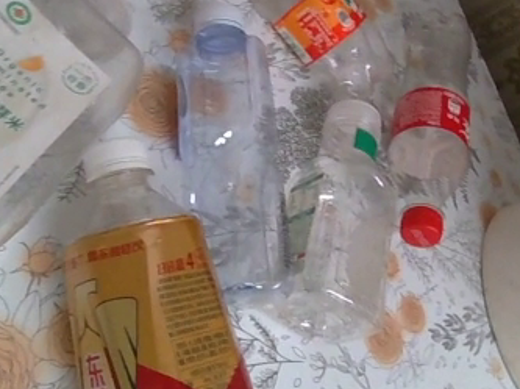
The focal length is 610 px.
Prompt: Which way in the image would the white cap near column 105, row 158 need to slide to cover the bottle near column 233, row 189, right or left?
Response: Right

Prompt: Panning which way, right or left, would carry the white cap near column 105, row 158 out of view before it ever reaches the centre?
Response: Right

